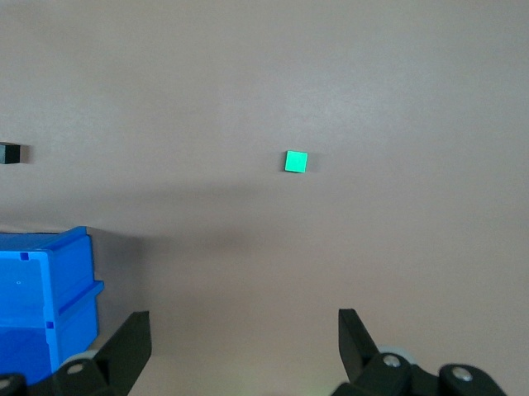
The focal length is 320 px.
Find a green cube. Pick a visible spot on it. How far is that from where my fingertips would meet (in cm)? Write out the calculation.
Where the fingertips would meet: at (245, 315), depth ~ 16.4 cm
Green cube: at (296, 162), depth ~ 56.6 cm
Forward = object depth - fingertip depth = 56.6 - 16.4 = 40.2 cm
Right of the fingertips ~ 6.3 cm
Down from the fingertips ~ -12.4 cm
Straight-line distance = sqrt(forward**2 + right**2 + down**2) = sqrt(40.2**2 + 6.3**2 + (-12.4)**2) = 42.5 cm
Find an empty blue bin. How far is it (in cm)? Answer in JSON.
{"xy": [50, 244], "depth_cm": 53.2}
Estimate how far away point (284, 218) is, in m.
0.616
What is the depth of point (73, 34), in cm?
56.6
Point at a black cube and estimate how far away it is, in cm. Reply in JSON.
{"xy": [10, 153], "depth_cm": 58.3}
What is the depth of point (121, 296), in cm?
66.1
